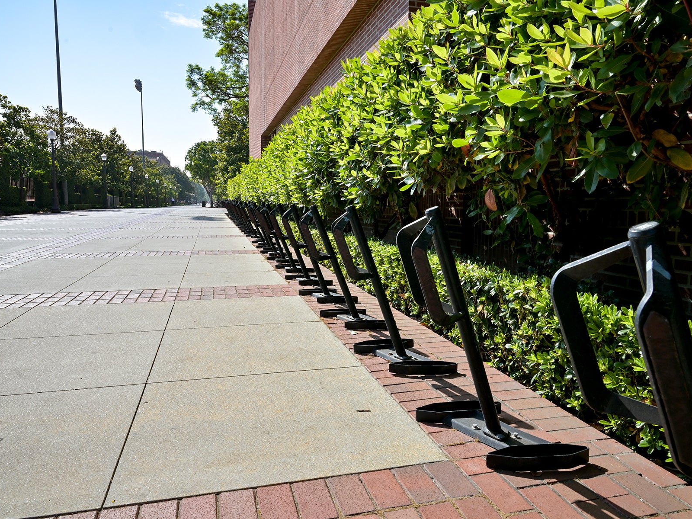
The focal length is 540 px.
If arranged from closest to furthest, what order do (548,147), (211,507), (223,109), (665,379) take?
(665,379) → (211,507) → (548,147) → (223,109)

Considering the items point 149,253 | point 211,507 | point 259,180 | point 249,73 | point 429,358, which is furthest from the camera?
point 249,73

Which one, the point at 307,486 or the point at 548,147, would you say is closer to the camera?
the point at 307,486

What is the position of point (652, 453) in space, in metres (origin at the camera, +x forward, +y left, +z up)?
(2.72, -1.56, -0.99)

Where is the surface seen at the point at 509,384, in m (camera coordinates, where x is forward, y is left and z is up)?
(3.63, -1.10, -0.85)

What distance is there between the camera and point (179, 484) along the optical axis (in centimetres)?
236

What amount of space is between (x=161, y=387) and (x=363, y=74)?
4.53 metres

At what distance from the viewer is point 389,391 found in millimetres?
3499

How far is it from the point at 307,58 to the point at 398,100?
34.3ft

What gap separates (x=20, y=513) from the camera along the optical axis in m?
2.16

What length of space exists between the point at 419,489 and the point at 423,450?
1.18 ft

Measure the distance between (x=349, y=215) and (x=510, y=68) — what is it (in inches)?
60.8

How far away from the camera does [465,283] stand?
4.39 metres

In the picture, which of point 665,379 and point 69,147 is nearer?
point 665,379

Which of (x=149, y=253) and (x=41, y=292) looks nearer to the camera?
(x=41, y=292)

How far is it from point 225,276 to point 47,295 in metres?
2.59

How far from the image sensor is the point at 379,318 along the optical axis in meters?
5.67

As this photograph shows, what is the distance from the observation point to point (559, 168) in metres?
4.23

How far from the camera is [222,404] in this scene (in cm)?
327

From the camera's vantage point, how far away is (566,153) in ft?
11.3

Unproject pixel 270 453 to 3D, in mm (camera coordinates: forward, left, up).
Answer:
(2634, 367, -944)

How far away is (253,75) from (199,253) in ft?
80.0

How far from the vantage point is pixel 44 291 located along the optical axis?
707 centimetres
